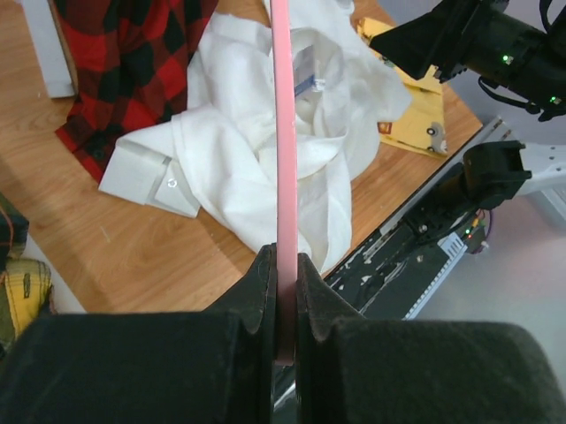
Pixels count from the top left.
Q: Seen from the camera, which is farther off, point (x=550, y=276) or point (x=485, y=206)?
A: point (x=550, y=276)
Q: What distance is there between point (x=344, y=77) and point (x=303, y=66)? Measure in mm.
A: 78 millimetres
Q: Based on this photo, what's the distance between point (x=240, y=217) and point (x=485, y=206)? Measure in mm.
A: 368 millimetres
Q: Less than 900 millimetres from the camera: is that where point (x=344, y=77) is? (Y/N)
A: Y
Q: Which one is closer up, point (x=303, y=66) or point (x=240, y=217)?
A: point (x=240, y=217)
